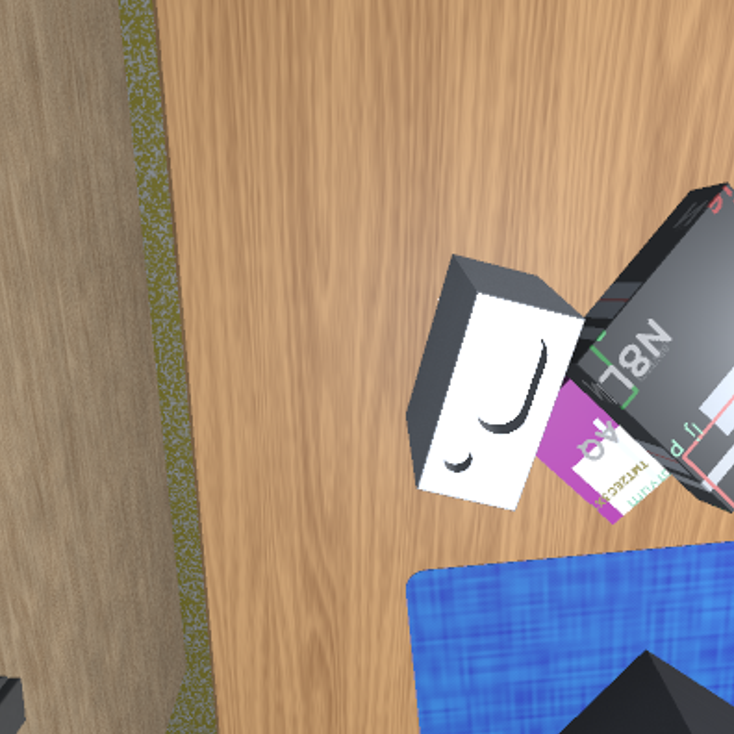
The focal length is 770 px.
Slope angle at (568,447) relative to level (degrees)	0
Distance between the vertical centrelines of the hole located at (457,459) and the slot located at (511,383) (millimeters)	31
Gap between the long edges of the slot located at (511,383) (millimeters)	17
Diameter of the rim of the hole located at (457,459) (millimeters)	10
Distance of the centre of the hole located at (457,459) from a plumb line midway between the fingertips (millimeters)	43
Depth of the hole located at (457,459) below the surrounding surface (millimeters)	7
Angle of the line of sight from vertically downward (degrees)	17
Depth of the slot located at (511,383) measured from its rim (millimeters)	9
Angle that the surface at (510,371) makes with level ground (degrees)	0
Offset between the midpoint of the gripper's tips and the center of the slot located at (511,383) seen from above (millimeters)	40
